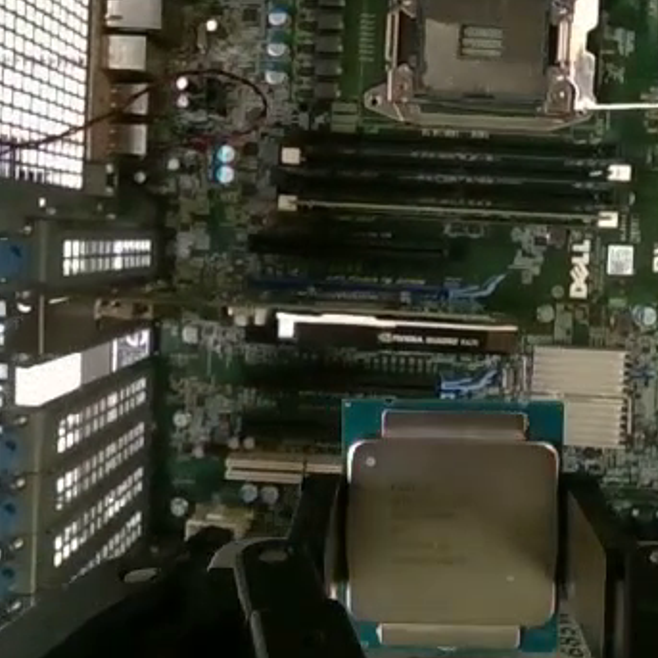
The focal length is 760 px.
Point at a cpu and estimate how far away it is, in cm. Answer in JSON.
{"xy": [449, 526], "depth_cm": 15.5}
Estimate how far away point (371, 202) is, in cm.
34.2
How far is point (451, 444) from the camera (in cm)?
15.5
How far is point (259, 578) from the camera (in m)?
0.105
